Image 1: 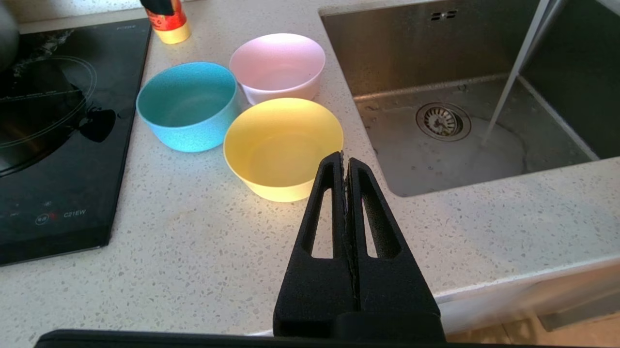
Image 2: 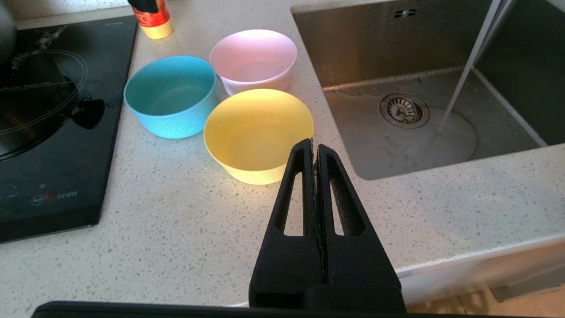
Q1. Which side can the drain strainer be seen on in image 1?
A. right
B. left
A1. A. right

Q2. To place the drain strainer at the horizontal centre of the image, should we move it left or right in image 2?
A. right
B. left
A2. B. left

